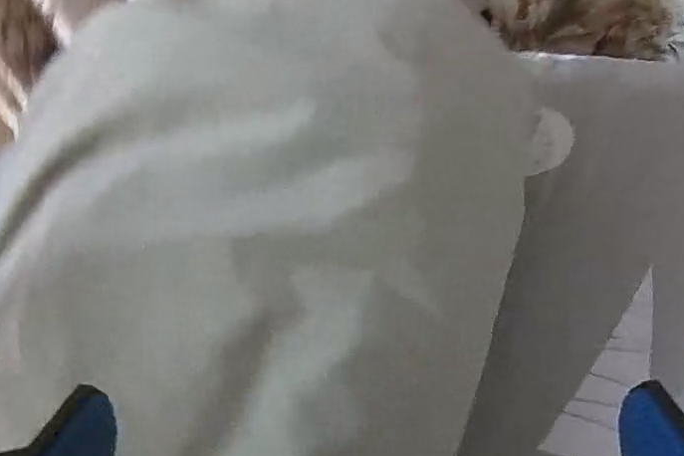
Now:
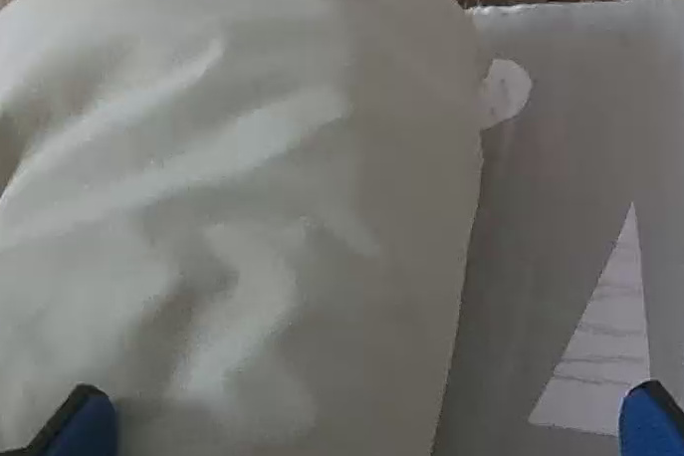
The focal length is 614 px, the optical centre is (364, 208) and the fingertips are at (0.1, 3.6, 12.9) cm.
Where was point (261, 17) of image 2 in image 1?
[342, 72]
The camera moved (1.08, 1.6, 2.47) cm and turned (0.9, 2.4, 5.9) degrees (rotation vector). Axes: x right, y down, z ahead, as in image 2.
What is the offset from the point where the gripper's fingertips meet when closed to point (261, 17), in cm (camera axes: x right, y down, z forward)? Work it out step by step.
In image 1: (342, 72)
Lens distortion: too large to triangulate
Depth by eye ≈ 16.3 cm
Right of the camera ≈ -2.9 cm
Down from the camera ≈ -5.3 cm
Offset = (right, down, depth) - fingertips = (-2.9, -5.3, 16.3) - (0.1, 3.6, 12.9) = (-3.0, -8.9, 3.4) cm
Is that point where the fingertips would close? no
